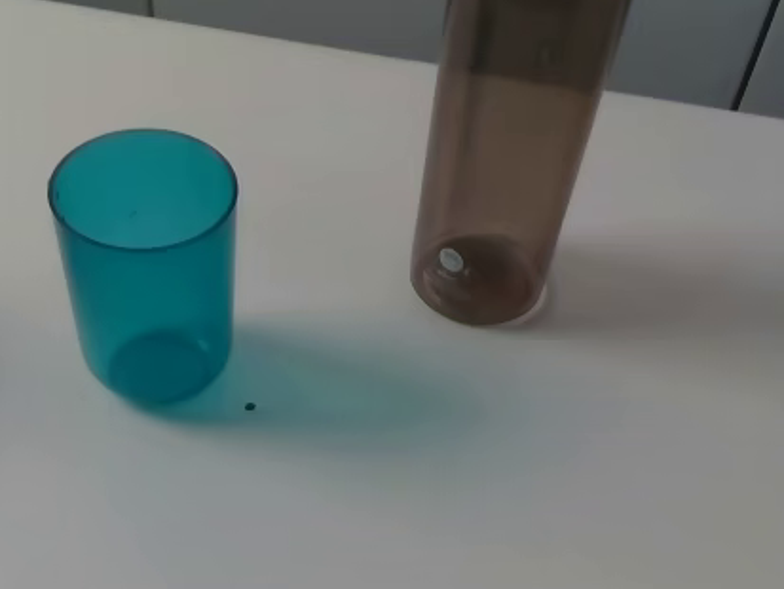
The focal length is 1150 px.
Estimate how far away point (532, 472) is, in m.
0.470
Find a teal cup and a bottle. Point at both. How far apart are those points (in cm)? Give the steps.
Teal cup: pixel (143, 261), depth ≈ 41.2 cm
Bottle: pixel (515, 139), depth ≈ 44.6 cm
Difference across the image ≈ 14.8 cm
Depth difference = 44.6 - 41.2 = 3.4 cm
Straight-line distance = √(difference across the image² + depth difference²) = √(14.8² + 3.4²) = 15.2 cm
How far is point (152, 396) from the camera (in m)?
0.477
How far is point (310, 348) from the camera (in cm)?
50.4
